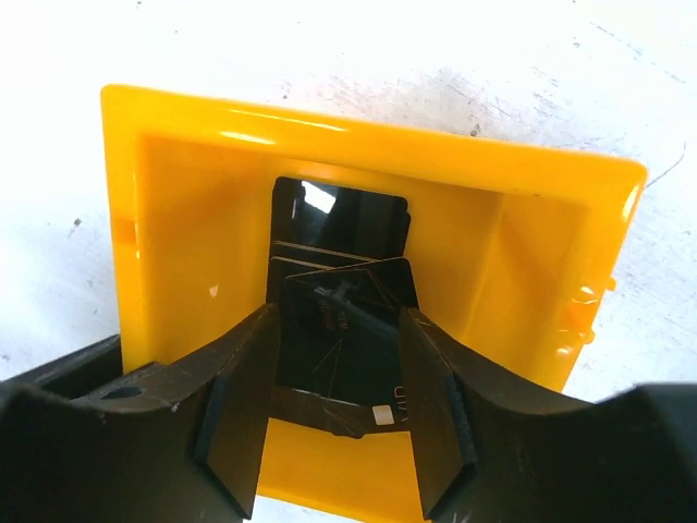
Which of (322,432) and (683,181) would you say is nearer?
(683,181)

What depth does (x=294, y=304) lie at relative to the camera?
17.0 centimetres

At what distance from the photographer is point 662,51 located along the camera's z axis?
0.458 ft

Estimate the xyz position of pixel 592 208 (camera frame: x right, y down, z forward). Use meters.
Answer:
(0.053, -0.011, 0.090)

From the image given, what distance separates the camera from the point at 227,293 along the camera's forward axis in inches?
6.48

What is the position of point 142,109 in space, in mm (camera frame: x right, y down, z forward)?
(-46, -34, 95)

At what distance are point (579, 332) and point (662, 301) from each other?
9.4cm

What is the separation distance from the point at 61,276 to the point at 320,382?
0.477 feet

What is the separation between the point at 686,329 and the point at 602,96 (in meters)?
0.101

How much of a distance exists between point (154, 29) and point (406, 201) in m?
0.118

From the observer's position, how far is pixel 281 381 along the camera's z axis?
175mm

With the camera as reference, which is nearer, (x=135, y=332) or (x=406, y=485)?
(x=135, y=332)

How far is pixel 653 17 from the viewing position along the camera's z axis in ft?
0.448

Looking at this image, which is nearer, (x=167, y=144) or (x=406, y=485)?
(x=167, y=144)

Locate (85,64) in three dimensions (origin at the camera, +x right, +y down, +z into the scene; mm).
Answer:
(-106, -80, 173)

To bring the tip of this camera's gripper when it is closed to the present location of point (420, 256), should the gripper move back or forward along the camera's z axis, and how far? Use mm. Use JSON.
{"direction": "forward", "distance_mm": 27}

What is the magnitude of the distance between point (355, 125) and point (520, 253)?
0.253 ft

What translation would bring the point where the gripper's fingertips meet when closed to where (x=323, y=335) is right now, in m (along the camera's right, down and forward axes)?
(-0.006, 0.011, 0.021)

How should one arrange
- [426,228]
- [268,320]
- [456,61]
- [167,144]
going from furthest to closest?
[426,228], [456,61], [268,320], [167,144]

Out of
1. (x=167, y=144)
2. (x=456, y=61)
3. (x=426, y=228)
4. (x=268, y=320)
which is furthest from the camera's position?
(x=426, y=228)

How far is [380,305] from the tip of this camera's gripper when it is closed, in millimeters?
26

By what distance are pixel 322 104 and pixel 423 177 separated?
8.6 cm

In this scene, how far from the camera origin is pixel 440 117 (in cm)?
15.8

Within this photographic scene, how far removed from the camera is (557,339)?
0.107 m

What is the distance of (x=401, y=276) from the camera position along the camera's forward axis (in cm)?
17.1

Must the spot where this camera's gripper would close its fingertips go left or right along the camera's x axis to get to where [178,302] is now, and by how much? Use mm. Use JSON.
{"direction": "left", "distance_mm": 48}

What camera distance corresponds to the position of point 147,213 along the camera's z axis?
10.8cm
